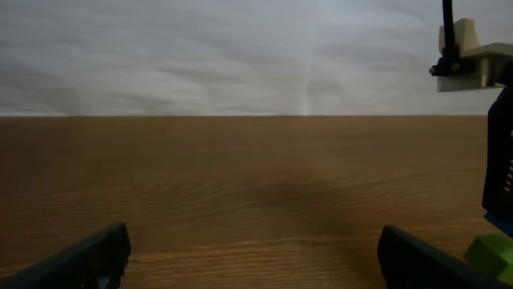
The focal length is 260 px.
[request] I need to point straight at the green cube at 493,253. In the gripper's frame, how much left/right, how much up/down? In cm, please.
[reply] Right 20.0 centimetres; down 10.5 centimetres.
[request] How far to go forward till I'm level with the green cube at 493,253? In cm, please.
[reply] Around 9.7 centimetres.
